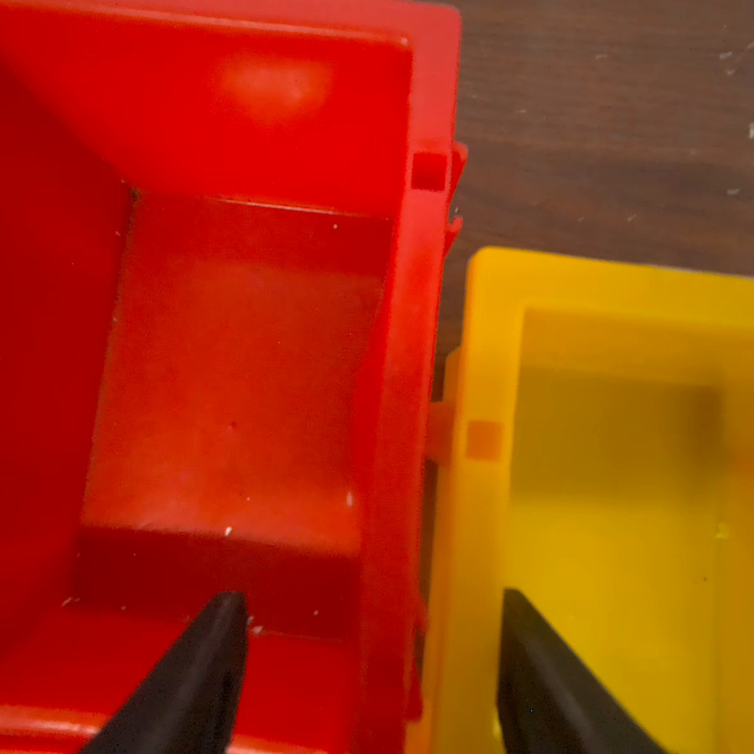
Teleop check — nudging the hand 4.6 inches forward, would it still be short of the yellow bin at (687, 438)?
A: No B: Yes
A
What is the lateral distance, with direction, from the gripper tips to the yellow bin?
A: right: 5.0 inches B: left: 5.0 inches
A
